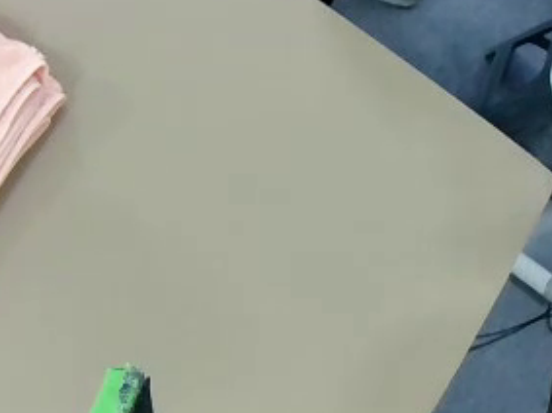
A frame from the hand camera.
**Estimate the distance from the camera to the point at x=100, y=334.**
662 millimetres.

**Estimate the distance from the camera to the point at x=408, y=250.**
726 millimetres.

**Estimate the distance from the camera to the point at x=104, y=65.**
705 millimetres.

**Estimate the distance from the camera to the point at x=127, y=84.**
706 millimetres.

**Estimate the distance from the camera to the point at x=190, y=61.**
721 millimetres.

